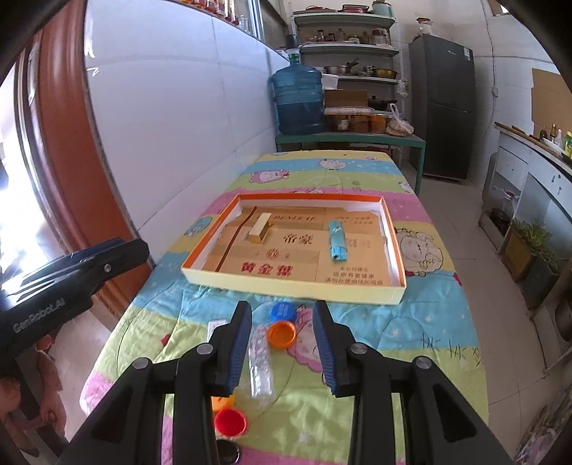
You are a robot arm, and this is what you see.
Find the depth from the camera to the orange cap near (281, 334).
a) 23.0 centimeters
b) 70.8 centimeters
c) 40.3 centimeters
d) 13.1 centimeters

a) 23.0 centimeters

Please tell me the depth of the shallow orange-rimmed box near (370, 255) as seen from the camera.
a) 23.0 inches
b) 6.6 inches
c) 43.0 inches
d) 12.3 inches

d) 12.3 inches

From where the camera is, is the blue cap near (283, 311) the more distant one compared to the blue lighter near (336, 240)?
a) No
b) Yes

a) No

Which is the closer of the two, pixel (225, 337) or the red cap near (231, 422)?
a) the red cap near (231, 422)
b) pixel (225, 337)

b) pixel (225, 337)

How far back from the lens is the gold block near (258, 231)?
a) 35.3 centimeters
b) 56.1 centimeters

a) 35.3 centimeters

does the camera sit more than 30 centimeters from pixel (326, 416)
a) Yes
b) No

b) No

